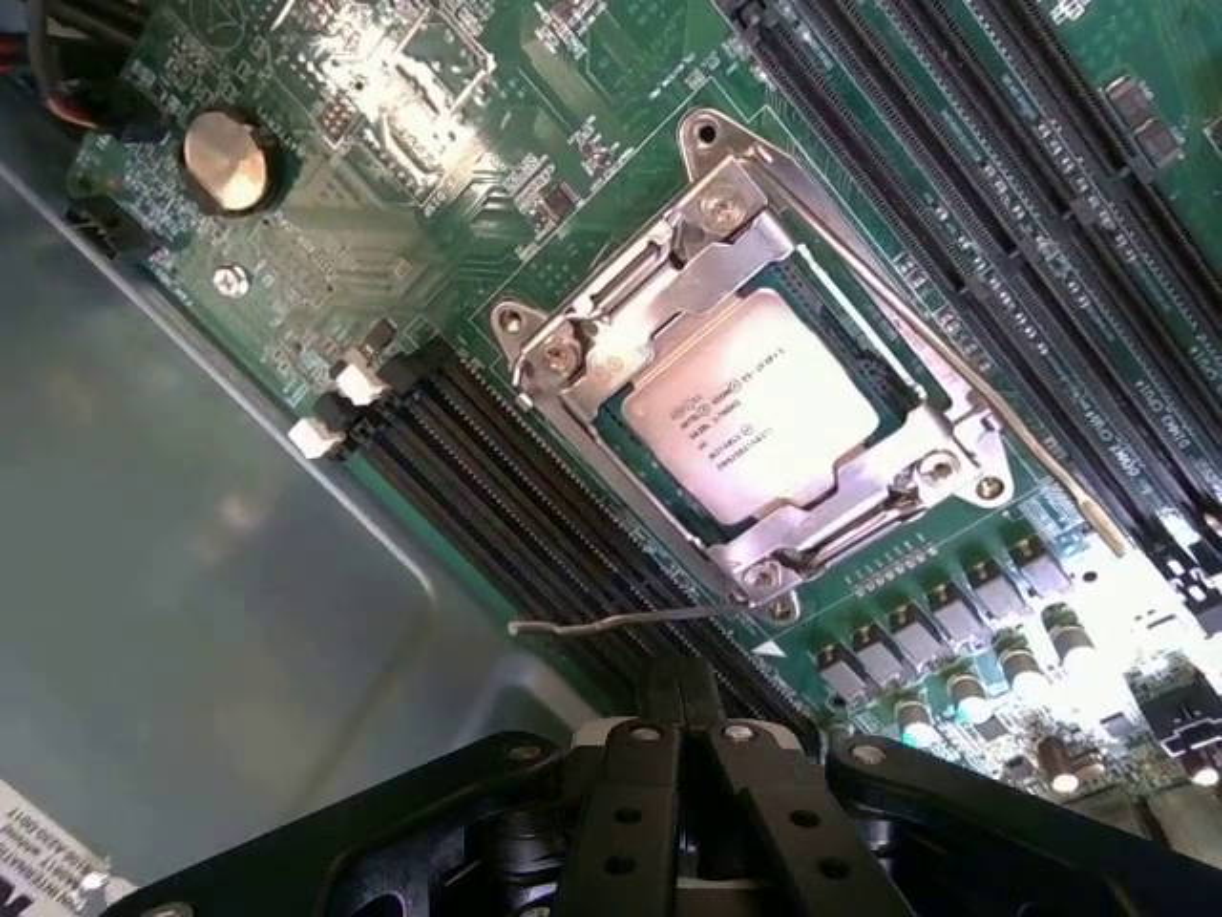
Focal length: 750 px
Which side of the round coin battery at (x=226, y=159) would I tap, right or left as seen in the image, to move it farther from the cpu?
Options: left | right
right

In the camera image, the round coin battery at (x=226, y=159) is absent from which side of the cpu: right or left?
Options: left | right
right

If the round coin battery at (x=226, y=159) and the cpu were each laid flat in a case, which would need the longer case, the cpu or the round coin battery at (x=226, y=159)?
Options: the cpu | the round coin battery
the cpu

